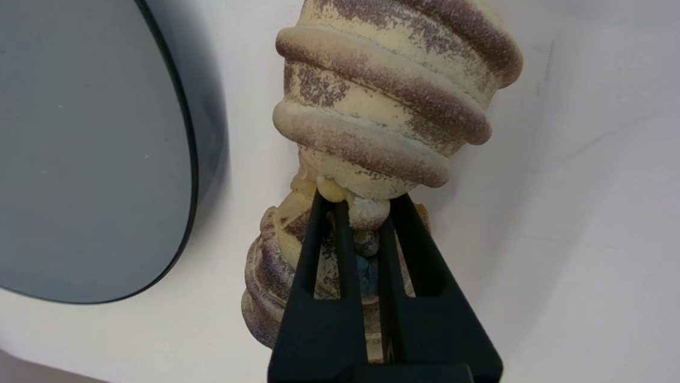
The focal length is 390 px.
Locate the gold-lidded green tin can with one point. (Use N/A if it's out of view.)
N/A
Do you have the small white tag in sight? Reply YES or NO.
NO
Which of the spot at pixel column 424, row 135 and the plate is at the front, depth-wise? (Use N/A if it's out of view.)
The spot at pixel column 424, row 135
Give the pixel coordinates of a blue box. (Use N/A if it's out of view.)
N/A
